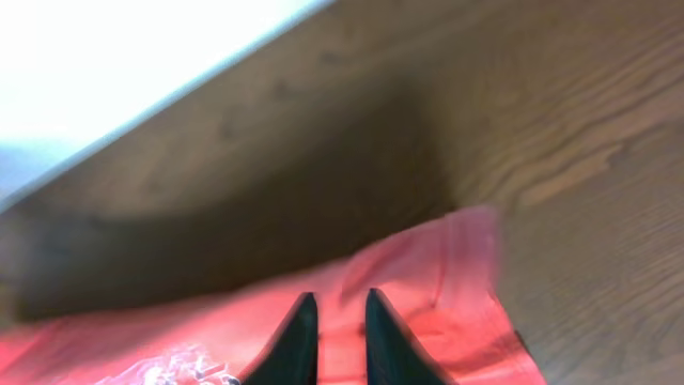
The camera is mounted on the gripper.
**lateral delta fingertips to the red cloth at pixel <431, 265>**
Right: 9.8 centimeters

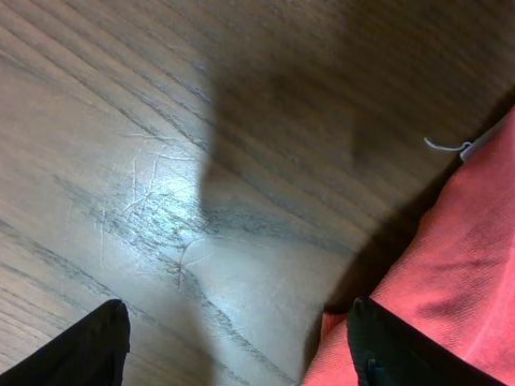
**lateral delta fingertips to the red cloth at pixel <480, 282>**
Right: 9.8 centimeters

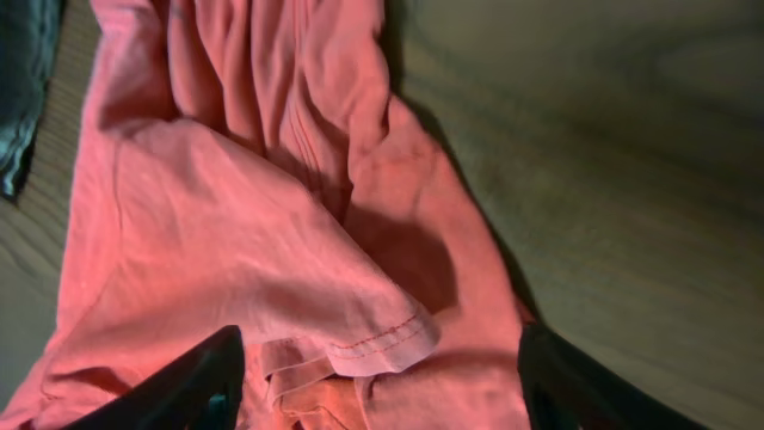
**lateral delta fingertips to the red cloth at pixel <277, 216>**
Left: 4.7 centimeters

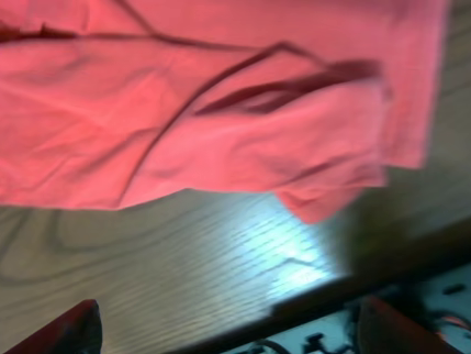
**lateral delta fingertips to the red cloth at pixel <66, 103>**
Left: 14.4 centimeters

